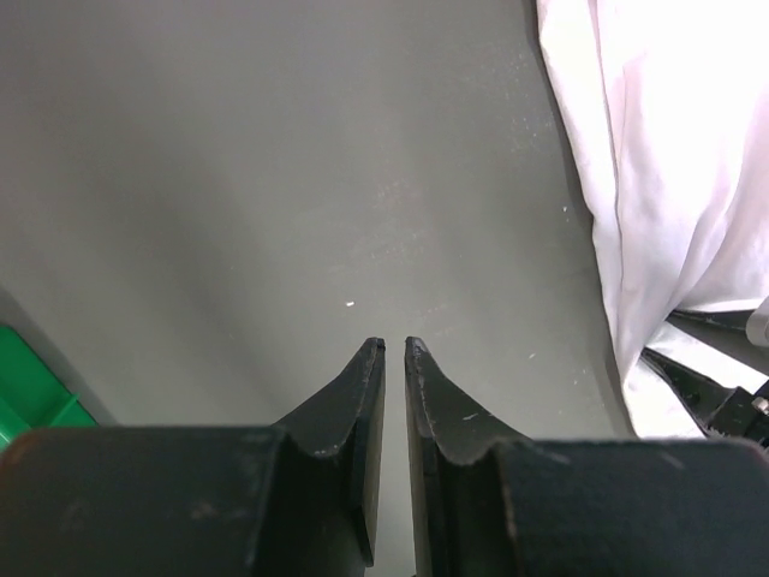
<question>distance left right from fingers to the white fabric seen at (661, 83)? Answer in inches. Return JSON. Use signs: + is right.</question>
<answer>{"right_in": 5.0}</answer>
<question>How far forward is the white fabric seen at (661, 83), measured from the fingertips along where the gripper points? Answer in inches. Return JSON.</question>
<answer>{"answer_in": 5.5}</answer>
